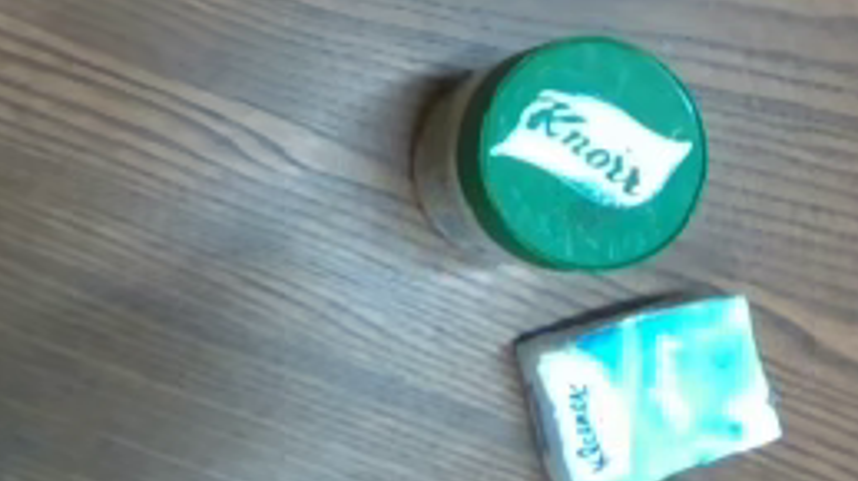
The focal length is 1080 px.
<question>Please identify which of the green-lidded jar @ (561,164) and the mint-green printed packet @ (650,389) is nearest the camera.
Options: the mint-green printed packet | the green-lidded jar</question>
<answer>the green-lidded jar</answer>
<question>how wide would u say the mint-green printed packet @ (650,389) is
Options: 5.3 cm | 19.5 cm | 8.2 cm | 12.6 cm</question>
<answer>5.3 cm</answer>
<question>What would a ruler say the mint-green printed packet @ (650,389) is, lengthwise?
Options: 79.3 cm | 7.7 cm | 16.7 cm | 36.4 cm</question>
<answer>7.7 cm</answer>
